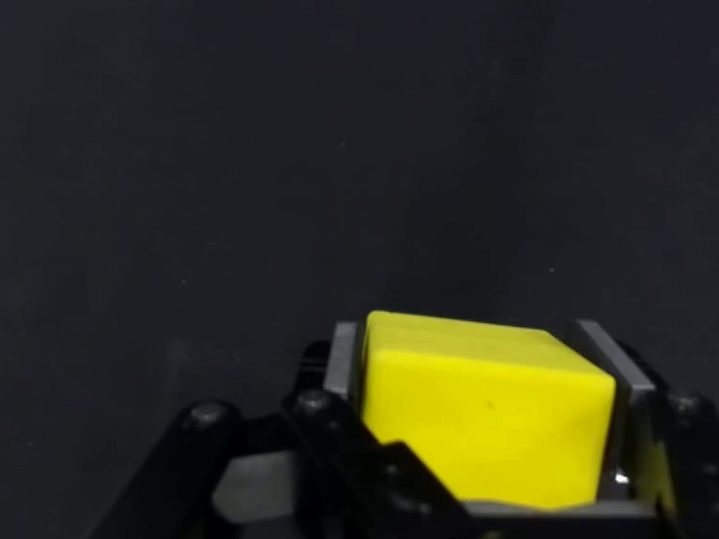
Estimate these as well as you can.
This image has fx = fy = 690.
The point at 322,190 lies at roughly 25.4 cm from the camera.
The depth of the point at 189,197 is 25.8 cm.
From where the picture was taken, the point at 575,171 is about 24.7 cm away.
The direct distance between the point at 322,190 and the point at 575,171 works out to 9.0 cm.
The distance from the camera to the point at 1,402 comes out to 27.1 cm.
The segment joining the point at 662,2 and the point at 189,197 has a length of 17.9 cm.
